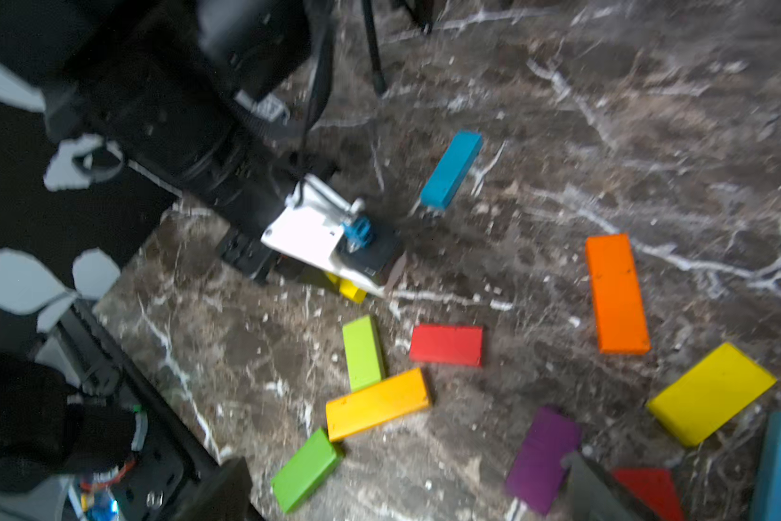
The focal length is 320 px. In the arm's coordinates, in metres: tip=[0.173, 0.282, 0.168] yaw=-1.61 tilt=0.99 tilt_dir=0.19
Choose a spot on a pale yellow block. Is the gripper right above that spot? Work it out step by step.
Pale yellow block: at (726, 381)
Where the gripper would land: (479, 473)
Offset right in the picture ≈ 0.158 m
Offset up in the picture ≈ 0.048 m
Picture right, in the arm's axes = (cos(yaw), sin(yaw)) = (cos(-1.61), sin(-1.61)) = (-0.039, -0.999)
Picture up, in the arm's axes = (-sin(yaw), cos(yaw)) = (0.999, -0.039)
Move = offset right × picture right + offset up × picture up = 0.158 × (-0.039, -0.999) + 0.048 × (0.999, -0.039) = (0.042, -0.160) m
Goal = tip + move = (0.173, 0.282) + (0.042, -0.160) = (0.215, 0.122) m
Distance to move = √(0.042² + (-0.160)²) = 0.165 m
Lined up (within 0.02 m)? 0.165 ≥ 0.02, so no
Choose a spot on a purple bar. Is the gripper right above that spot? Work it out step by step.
Purple bar: at (535, 479)
Where the gripper would land: (479, 473)
Offset right in the picture ≈ 0.037 m
Offset up in the picture ≈ -0.004 m
Picture right, in the arm's axes = (cos(yaw), sin(yaw)) = (cos(-1.61), sin(-1.61)) = (-0.039, -0.999)
Picture up, in the arm's axes = (-sin(yaw), cos(yaw)) = (0.999, -0.039)
Move = offset right × picture right + offset up × picture up = 0.037 × (-0.039, -0.999) + (-0.004) × (0.999, -0.039) = (-0.005, -0.037) m
Goal = tip + move = (0.173, 0.282) + (-0.005, -0.037) = (0.168, 0.245) m
Distance to move = √((-0.005)² + (-0.037)²) = 0.037 m
Lined up (within 0.02 m)? 0.037 ≥ 0.02, so no
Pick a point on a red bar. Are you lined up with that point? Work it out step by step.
Red bar: at (441, 344)
Where the gripper would land: (479, 473)
Offset right in the picture ≈ -0.020 m
Offset up in the picture ≈ 0.088 m
Picture right, in the arm's axes = (cos(yaw), sin(yaw)) = (cos(-1.61), sin(-1.61)) = (-0.039, -0.999)
Picture up, in the arm's axes = (-sin(yaw), cos(yaw)) = (0.999, -0.039)
Move = offset right × picture right + offset up × picture up = -0.020 × (-0.039, -0.999) + 0.088 × (0.999, -0.039) = (0.089, 0.017) m
Goal = tip + move = (0.173, 0.282) + (0.089, 0.017) = (0.262, 0.299) m
Distance to move = √(0.089² + 0.017²) = 0.091 m
Lined up (within 0.02 m)? 0.091 ≥ 0.02, so no
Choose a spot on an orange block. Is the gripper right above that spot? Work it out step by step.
Orange block: at (623, 334)
Where the gripper would land: (479, 473)
Offset right in the picture ≈ 0.111 m
Offset up in the picture ≈ 0.082 m
Picture right, in the arm's axes = (cos(yaw), sin(yaw)) = (cos(-1.61), sin(-1.61)) = (-0.039, -0.999)
Picture up, in the arm's axes = (-sin(yaw), cos(yaw)) = (0.999, -0.039)
Move = offset right × picture right + offset up × picture up = 0.111 × (-0.039, -0.999) + 0.082 × (0.999, -0.039) = (0.078, -0.114) m
Goal = tip + move = (0.173, 0.282) + (0.078, -0.114) = (0.251, 0.168) m
Distance to move = √(0.078² + (-0.114)²) = 0.138 m
Lined up (within 0.02 m)? 0.138 ≥ 0.02, so no
